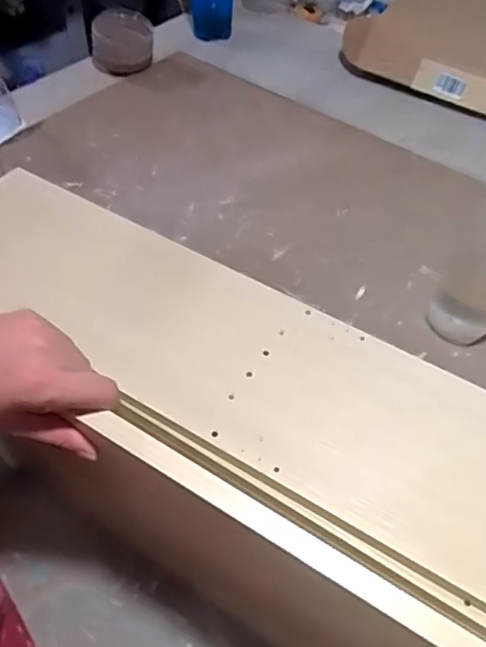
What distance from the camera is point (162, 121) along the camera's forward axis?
98.6cm

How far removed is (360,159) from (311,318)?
0.34m

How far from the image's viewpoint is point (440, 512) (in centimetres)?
48.0

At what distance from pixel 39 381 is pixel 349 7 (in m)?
1.24

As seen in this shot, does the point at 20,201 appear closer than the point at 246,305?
No

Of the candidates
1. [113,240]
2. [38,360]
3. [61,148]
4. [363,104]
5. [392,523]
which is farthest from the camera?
[363,104]

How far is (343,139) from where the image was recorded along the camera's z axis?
92.7 centimetres

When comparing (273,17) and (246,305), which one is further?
(273,17)

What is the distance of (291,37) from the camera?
1.24 m

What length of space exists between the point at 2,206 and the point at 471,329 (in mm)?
586

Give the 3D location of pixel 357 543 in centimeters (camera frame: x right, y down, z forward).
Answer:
(9.3, 17.9, 46.9)

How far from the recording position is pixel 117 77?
43.28 inches

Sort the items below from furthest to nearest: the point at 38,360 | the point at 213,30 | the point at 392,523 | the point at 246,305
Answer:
the point at 213,30, the point at 246,305, the point at 392,523, the point at 38,360

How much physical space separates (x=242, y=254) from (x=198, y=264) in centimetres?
10.9

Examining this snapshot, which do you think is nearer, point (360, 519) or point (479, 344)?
point (360, 519)

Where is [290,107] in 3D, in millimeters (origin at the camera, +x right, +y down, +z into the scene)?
(82, -371, 1020)

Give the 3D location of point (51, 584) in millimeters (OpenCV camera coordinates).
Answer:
(-157, 214, 477)

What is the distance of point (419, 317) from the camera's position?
0.69 meters

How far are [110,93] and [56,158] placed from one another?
22.2cm

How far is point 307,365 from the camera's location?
587 mm

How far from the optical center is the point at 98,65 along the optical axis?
3.629 ft

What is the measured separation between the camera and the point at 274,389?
22.29 inches

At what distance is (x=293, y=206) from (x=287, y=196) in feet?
0.09
